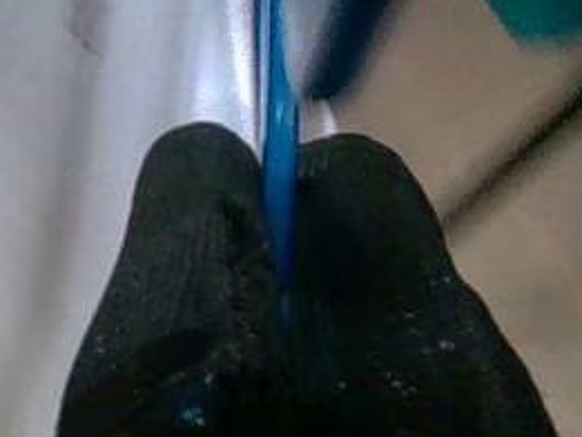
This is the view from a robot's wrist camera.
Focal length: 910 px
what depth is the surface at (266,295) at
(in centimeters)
6.8cm or so.
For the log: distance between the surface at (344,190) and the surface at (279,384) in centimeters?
Best guess: 2.5cm.
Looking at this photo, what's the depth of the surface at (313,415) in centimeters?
6.3cm from the camera.
